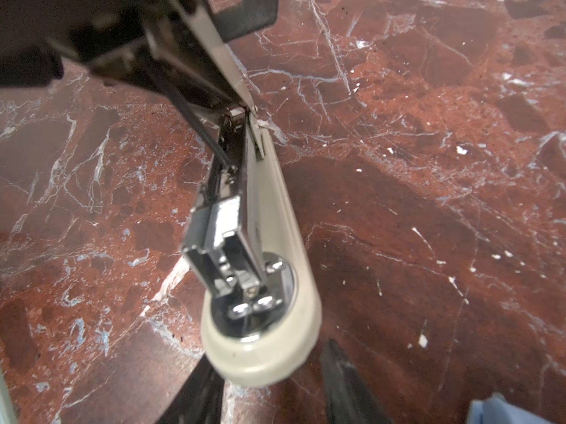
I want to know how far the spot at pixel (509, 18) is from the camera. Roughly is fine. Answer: It's about 203 millimetres away.
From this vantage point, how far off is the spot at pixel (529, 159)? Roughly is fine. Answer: Depth: 153 millimetres.
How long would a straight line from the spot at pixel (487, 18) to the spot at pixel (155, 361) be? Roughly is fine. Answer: It comes to 340 millimetres.
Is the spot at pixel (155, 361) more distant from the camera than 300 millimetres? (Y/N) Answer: N
